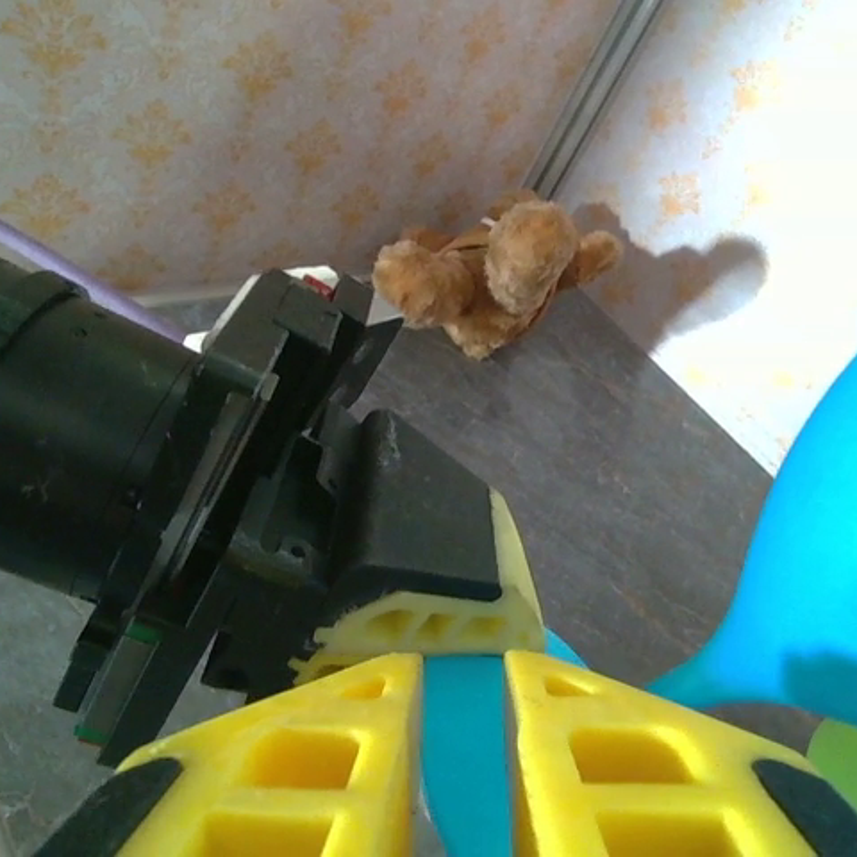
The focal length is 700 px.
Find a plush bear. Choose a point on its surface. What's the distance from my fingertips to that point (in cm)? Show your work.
Where the fingertips would meet: at (468, 685), depth ≈ 9.3 cm
Plush bear: at (491, 272), depth ≈ 55.6 cm
Ahead = object depth − fingertip depth = 55.6 − 9.3 = 46.3 cm
Right of the fingertips ≈ 2.0 cm
Down from the fingertips ≈ -15.5 cm
Total distance = √(ahead² + right² + down²) = √(46.3² + 2.0² + (-15.5)²) = 48.9 cm
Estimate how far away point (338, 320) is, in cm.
13.9
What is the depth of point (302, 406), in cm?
13.6
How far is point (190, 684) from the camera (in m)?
0.351
